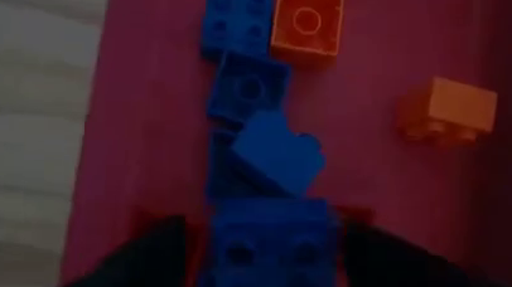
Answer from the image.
Distance of the blue brick at (271,267) from the gripper fingertips? I need it in m.
The gap is 0.013 metres.
